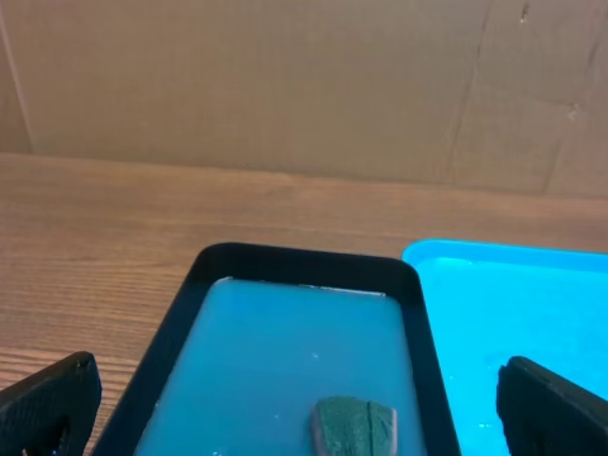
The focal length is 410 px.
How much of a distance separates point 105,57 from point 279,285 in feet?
1.352

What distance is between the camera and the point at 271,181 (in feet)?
1.922

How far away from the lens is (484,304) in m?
0.372

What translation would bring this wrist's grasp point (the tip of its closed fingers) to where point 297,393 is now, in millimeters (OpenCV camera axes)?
(-3, 79, 184)

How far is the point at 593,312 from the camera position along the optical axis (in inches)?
14.56

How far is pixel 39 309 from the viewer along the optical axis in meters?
0.338

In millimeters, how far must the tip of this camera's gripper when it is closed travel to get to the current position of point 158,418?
205

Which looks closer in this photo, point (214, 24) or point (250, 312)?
point (250, 312)

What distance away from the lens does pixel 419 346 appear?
30.1cm

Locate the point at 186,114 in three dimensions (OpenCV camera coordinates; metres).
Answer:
(-0.165, -0.160, 0.578)

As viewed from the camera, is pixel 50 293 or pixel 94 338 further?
pixel 50 293

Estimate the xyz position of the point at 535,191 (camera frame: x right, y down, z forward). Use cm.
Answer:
(33.9, -5.3, 60.3)

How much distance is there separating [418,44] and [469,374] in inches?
15.70

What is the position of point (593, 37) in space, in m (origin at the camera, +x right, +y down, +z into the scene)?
(0.352, -0.232, 0.498)

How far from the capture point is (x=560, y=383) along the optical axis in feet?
0.256

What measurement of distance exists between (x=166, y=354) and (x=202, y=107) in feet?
1.281

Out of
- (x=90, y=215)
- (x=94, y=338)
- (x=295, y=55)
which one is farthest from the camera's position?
(x=295, y=55)

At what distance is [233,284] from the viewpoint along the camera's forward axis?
373 millimetres

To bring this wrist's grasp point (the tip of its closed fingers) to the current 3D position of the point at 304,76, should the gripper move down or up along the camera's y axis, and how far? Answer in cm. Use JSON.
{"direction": "up", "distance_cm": 23.3}

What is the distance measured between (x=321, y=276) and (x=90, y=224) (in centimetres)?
27.5

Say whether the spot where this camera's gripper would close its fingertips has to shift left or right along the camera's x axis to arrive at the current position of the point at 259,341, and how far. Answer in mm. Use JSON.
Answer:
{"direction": "left", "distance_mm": 33}

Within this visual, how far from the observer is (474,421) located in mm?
268

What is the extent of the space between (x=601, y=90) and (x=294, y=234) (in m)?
0.440

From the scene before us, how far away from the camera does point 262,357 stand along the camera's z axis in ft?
0.998

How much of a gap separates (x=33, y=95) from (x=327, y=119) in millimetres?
431

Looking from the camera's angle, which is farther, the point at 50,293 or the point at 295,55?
the point at 295,55

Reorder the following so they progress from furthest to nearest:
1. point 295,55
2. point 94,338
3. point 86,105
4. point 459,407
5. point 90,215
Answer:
1. point 86,105
2. point 295,55
3. point 90,215
4. point 94,338
5. point 459,407
